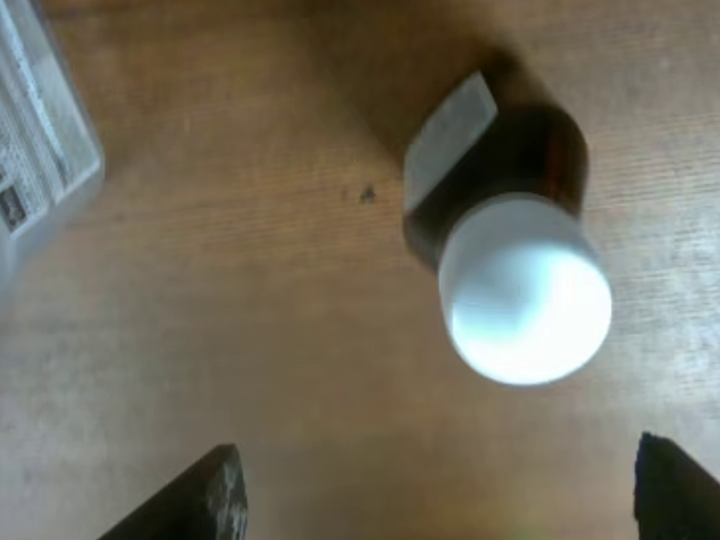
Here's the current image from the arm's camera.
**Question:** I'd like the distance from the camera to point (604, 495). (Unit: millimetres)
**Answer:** Its depth is about 280 millimetres.

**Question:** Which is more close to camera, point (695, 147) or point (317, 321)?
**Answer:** Point (695, 147) is in front.

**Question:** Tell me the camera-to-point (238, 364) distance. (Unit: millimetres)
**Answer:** Looks like 259 millimetres.

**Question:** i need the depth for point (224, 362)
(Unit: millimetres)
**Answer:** About 259 millimetres from the camera.

